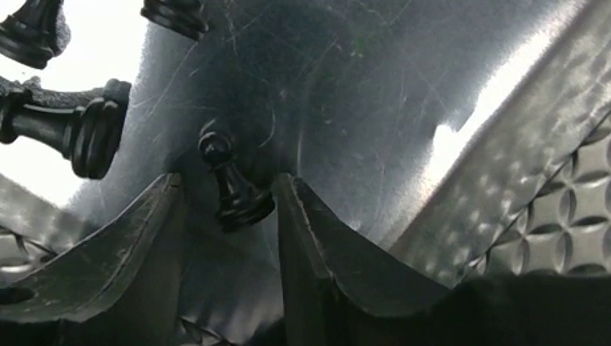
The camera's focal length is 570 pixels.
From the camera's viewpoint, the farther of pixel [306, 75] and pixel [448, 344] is pixel [306, 75].
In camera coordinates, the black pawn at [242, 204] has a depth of 144 millimeters.
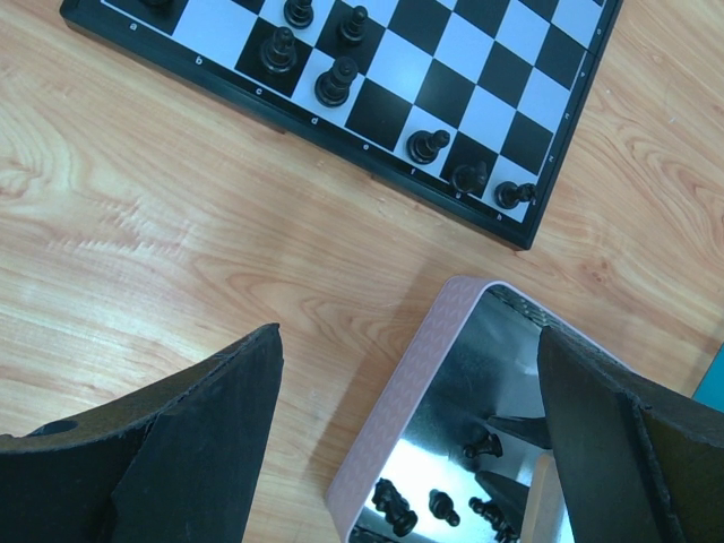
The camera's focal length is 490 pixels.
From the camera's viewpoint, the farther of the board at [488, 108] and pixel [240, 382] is the board at [488, 108].
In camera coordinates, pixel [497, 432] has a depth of 325 millimeters.
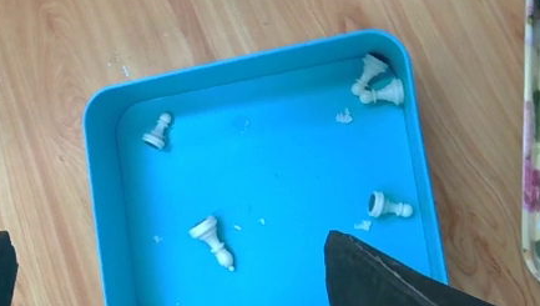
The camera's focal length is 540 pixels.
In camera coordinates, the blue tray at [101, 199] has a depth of 312 millimeters.
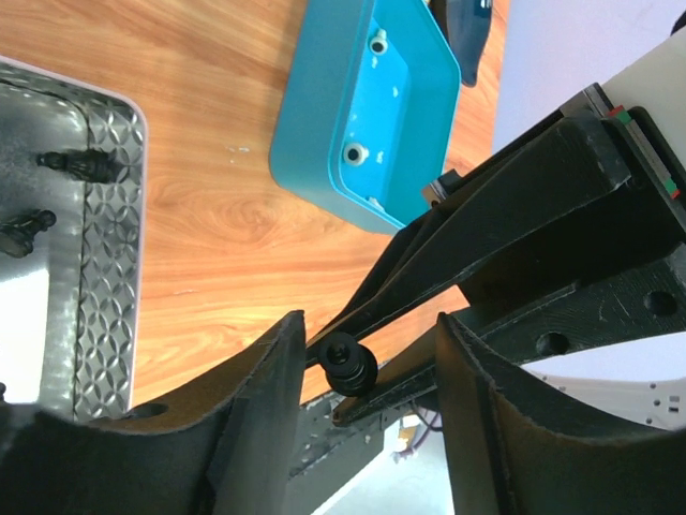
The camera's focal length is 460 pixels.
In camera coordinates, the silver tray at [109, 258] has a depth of 223 millimeters.
